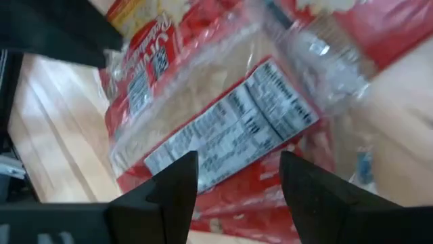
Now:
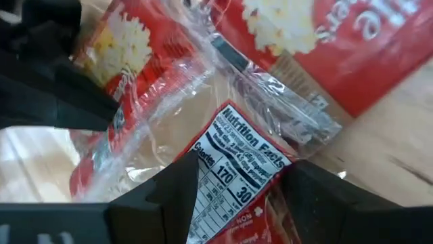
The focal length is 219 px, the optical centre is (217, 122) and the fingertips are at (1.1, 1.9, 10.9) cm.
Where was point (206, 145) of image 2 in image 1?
[242, 93]
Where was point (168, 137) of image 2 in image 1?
[208, 83]
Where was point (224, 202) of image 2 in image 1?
[247, 149]
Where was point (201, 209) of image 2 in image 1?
[225, 152]
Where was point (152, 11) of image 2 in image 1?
out of view
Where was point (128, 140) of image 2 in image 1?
[169, 83]
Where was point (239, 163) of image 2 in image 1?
[269, 115]
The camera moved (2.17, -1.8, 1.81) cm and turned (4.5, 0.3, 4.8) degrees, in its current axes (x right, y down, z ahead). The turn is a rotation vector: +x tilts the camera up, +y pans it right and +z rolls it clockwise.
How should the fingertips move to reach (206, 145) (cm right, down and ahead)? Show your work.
Match in image 1: (242, 93)
Lens distortion: small
With the camera's turn undone = (242, 93) rotated by (-4.5, -0.3, -4.8) degrees = (239, 108)
Disparity in y = 108 - 145 = -37 px
Pixels from centre = 108 - 122 = -14 px
Depth = (focal length * move down - pixels from centre * move ahead) / disparity = (219 * (-1.8) - (-14) * 1.81) / (-37) = (-394.2 - (-25.34)) / (-37) = -368.86 / (-37) = 10.0 cm
Right of the camera = (x - centre x) * depth / focal length = (206 - 217) * 10.0 / 219 = -0.5 cm
Down from the camera = (y - centre y) * depth / focal length = (145 - 122) * 10.0 / 219 = 1.1 cm
From the fingertips = (right, down, depth) - fingertips = (-0.5, 1.1, 10.0) - (1.1, 1.9, 10.9) = (-1.6, -0.8, -0.9) cm
Between the fingers? maybe
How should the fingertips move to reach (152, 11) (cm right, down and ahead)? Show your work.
Match in image 1: out of view, so can't triangulate
Estimated depth: about 13.9 cm
Right of the camera = (x - centre x) * depth / focal length = (152 - 217) * 13.9 / 219 = -4.1 cm
Down from the camera = (y - centre y) * depth / focal length = (11 - 122) * 13.9 / 219 = -7.0 cm
From the fingertips = (right, down, depth) - fingertips = (-4.1, -7.0, 13.9) - (1.1, 1.9, 10.9) = (-5.2, -8.9, 3.0) cm
Between the fingers? no
